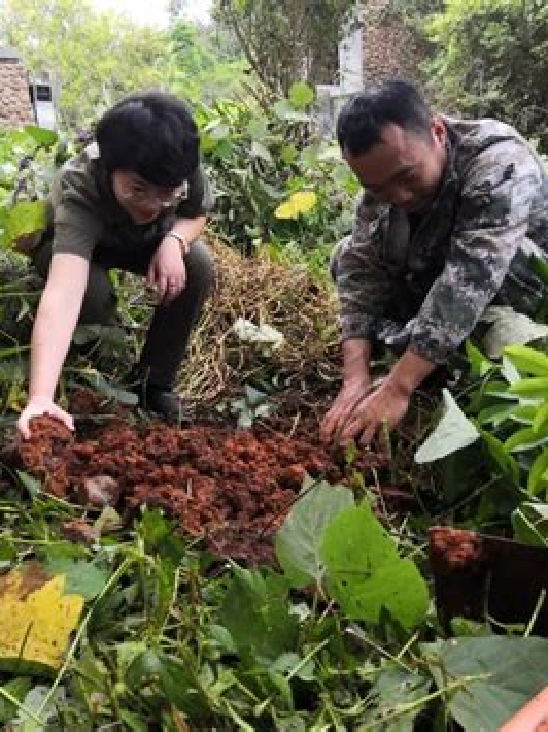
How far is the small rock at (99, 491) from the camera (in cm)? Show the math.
Edge pixels: (78, 491), (119, 491)
True size ≈ 6.1 cm
Apparent size = 119 - 78 = 41 px
Focal length ≈ 820 px
Depth = focal length · true size / apparent size = 820 · 6.1 / 41 = 122.0 cm
